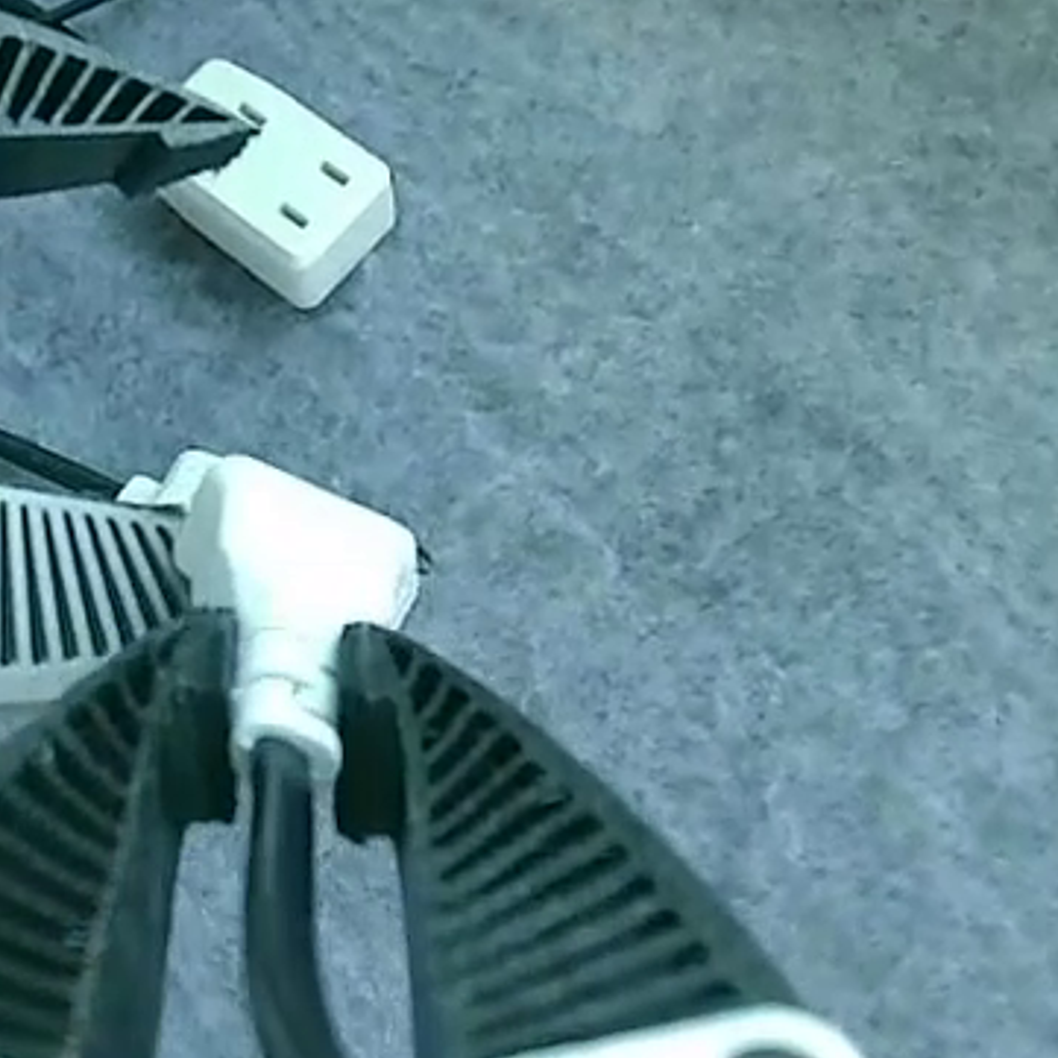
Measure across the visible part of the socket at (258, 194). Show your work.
Physical size ~ 3.2 cm
Edges: (219, 249), (317, 114)
Apparent size = sqrt((317 - 219)**2 + (249 - 114)**2) = 167 px
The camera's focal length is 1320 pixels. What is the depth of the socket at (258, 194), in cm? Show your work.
Depth = focal length * physical size / apparent size = 1320 * 3.2 / 167 = 25.3 cm
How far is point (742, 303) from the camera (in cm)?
25.6
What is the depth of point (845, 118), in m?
0.268
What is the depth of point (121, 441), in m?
0.251
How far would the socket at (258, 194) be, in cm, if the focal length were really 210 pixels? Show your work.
Depth = focal length * physical size / apparent size = 210 * 3.2 / 167 = 4.0 cm
